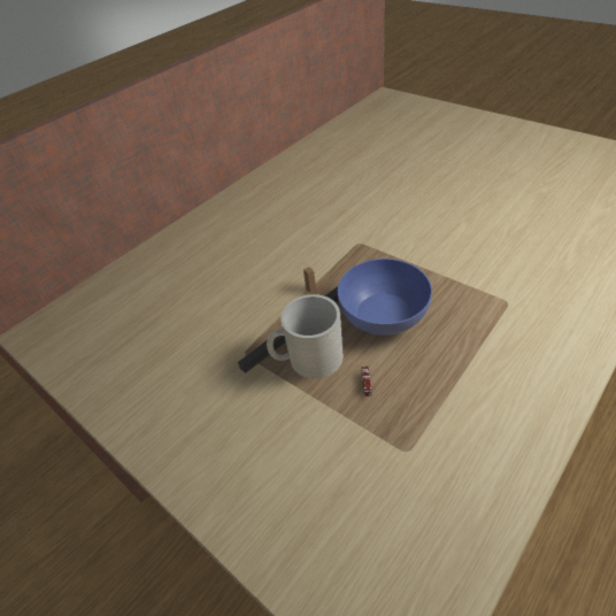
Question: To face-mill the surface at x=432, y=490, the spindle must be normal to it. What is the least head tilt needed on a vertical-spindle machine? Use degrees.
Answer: 0

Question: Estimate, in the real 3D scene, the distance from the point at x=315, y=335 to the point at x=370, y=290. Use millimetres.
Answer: 232

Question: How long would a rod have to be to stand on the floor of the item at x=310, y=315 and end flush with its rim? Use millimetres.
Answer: 106

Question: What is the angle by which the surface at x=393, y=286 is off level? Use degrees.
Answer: 44

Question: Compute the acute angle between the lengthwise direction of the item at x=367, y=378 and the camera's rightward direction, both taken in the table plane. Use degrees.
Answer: 88

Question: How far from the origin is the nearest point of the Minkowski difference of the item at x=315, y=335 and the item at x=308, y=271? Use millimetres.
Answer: 115

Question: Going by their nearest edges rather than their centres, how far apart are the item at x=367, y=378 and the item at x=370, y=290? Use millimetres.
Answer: 60

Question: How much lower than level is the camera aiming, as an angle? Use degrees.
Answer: 46

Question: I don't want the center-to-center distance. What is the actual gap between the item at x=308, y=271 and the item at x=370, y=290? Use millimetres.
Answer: 67

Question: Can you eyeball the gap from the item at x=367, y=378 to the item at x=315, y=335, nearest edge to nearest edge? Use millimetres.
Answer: 39

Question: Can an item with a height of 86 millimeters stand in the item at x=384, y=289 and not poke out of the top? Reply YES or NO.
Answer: NO

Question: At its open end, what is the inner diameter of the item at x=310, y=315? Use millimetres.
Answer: 85

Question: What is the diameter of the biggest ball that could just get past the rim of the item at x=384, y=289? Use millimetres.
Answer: 162

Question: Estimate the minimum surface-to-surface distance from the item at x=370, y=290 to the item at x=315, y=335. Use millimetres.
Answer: 26

